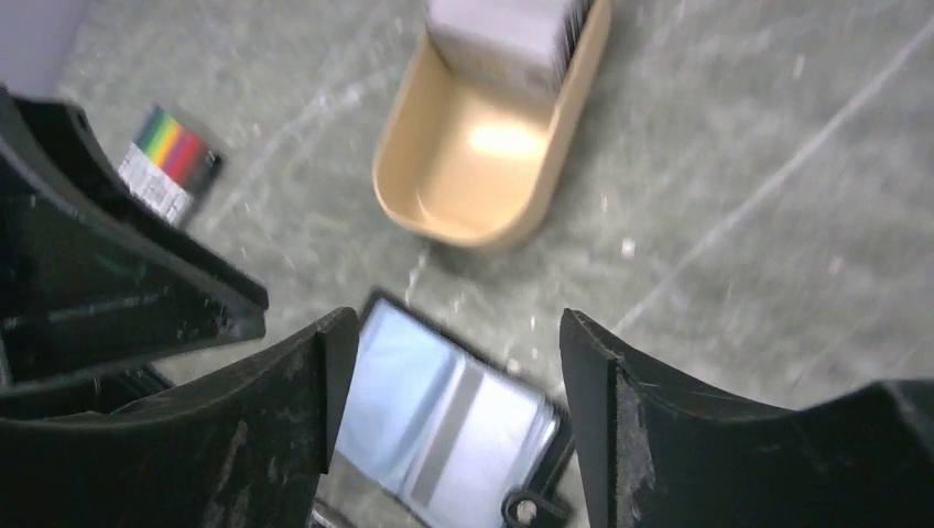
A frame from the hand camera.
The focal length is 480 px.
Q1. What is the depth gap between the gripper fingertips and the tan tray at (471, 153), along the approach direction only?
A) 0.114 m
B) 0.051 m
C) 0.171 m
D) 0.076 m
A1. C

